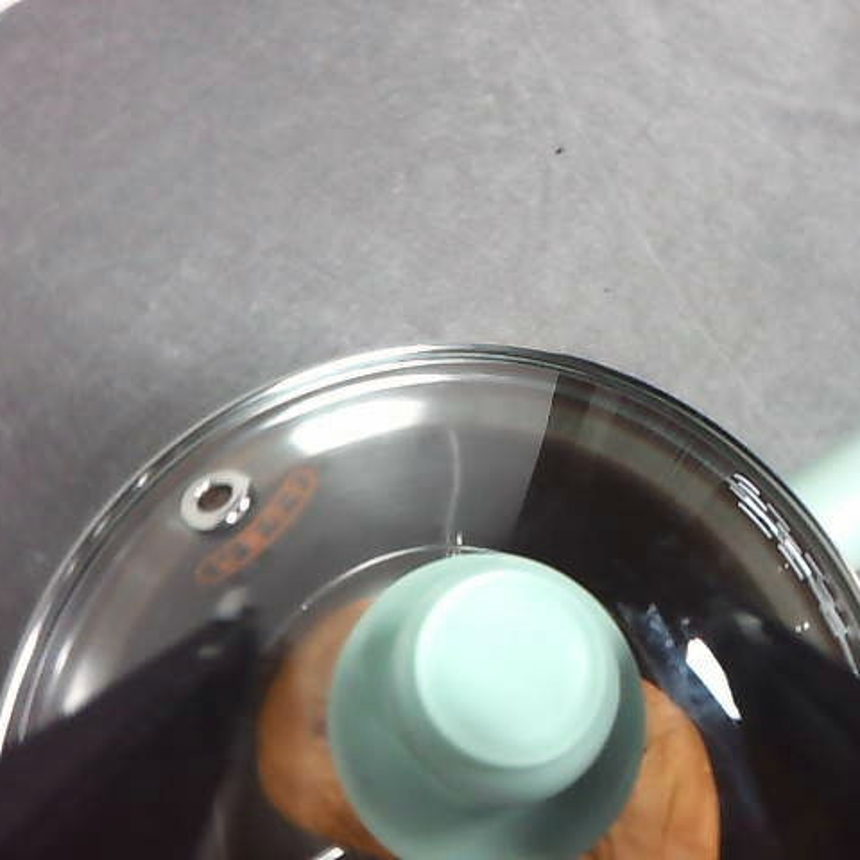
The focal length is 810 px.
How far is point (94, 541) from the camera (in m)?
0.151
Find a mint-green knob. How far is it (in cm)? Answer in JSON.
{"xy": [504, 674], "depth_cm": 10.5}
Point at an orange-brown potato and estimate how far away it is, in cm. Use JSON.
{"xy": [670, 789], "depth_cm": 14.8}
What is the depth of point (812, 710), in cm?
9.0
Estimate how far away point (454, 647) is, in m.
0.105
